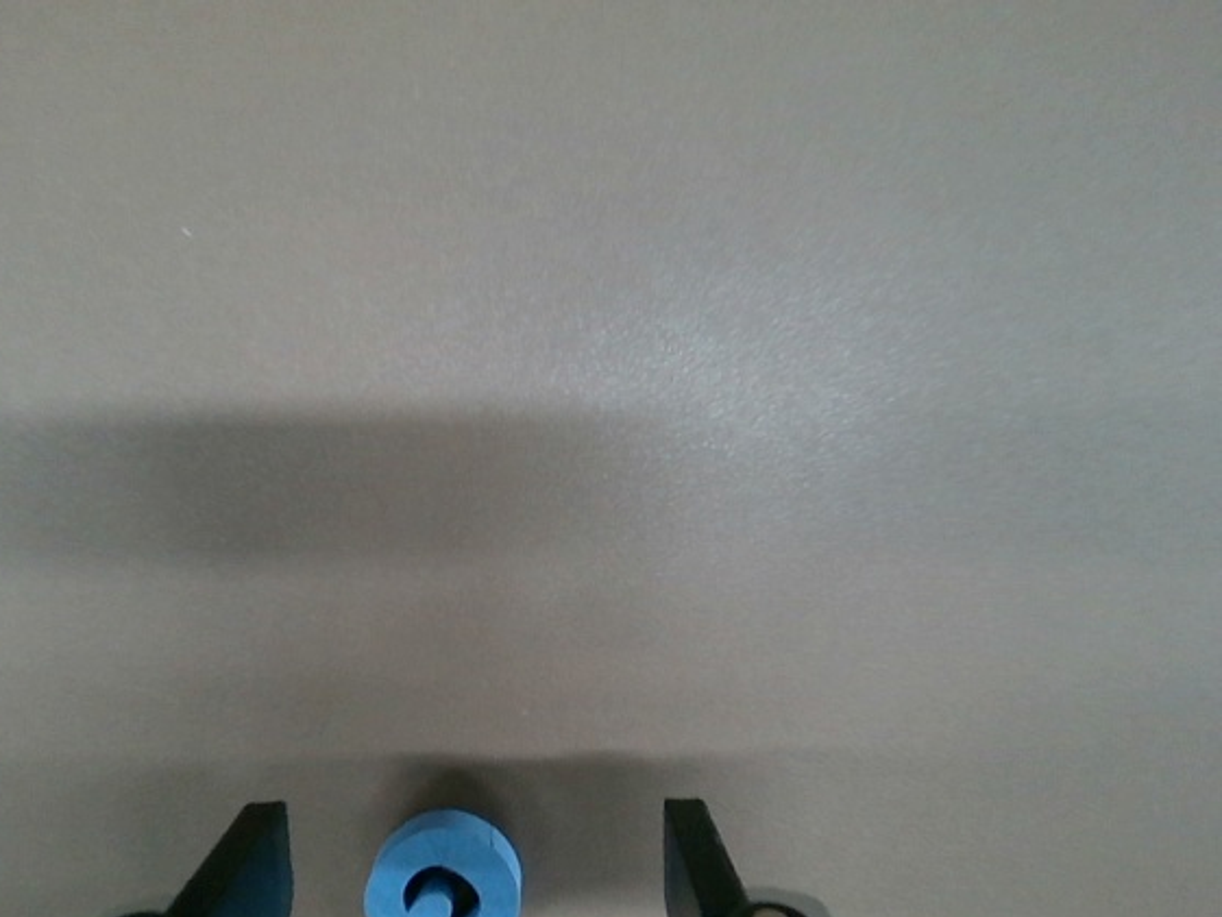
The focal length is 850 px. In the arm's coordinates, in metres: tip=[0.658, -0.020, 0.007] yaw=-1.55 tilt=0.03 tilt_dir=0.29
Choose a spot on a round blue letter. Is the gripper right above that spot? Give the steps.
Round blue letter: pixel (445, 891)
Going straight down, the gripper lands at: (477, 813)
Gap right in the image: about -0.006 m
Gap up in the image: about -0.016 m
Image right, in the arm's axes = (cos(yaw), sin(yaw)) = (cos(-1.55), sin(-1.55)) = (0.021, -1.000)
Image up, in the arm's axes = (-sin(yaw), cos(yaw)) = (1.000, 0.021)
Move = gap right * image right + gap up * image up = -0.006 * (0.021, -1.000) + (-0.016) * (1.000, 0.021) = (-0.016, 0.006) m
Goal = tip + move = (0.658, -0.020) + (-0.016, 0.006) = (0.642, -0.014) m
Length of the move = sqrt((-0.016)^2 + 0.006^2) = 0.017 m
Lined up (within 0.02 m)? 0.017 < 0.02, so yes
